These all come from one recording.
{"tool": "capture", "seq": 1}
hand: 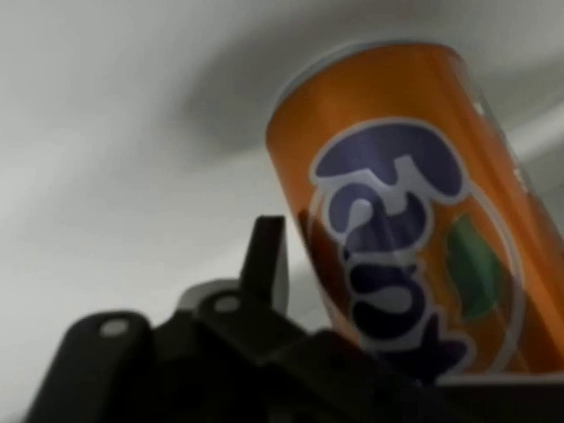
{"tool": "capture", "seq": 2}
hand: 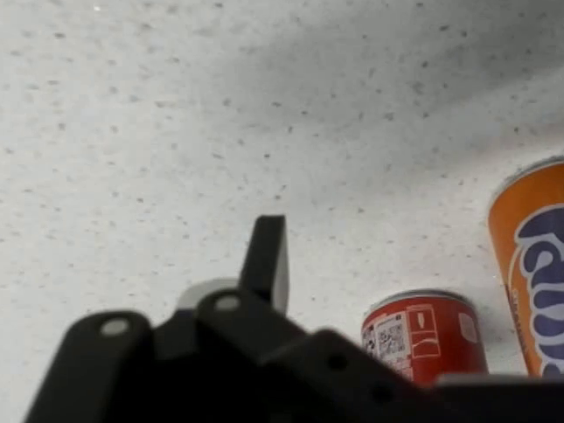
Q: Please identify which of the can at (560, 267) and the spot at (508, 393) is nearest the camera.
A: The spot at (508, 393)
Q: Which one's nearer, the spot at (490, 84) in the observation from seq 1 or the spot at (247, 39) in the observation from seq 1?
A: The spot at (247, 39) in the observation from seq 1
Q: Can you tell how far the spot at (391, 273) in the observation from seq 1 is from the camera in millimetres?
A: 136 mm
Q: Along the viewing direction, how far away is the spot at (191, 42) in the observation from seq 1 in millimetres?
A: 130 mm
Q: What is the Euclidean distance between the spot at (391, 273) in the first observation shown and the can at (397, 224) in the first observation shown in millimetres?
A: 11 mm
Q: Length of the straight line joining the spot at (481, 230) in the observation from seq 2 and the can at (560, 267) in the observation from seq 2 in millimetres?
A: 57 mm
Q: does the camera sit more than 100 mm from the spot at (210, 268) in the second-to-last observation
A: Yes
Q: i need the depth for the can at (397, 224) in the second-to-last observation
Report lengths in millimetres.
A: 136 mm
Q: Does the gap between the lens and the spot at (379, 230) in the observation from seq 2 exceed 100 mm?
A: Yes
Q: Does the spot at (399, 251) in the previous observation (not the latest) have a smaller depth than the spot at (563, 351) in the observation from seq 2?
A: Yes
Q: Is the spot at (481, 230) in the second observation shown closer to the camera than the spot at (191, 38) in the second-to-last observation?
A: No
